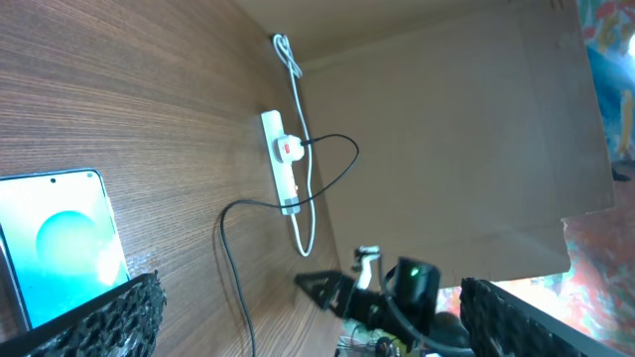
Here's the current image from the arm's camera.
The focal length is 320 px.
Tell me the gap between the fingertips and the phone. about 195 mm
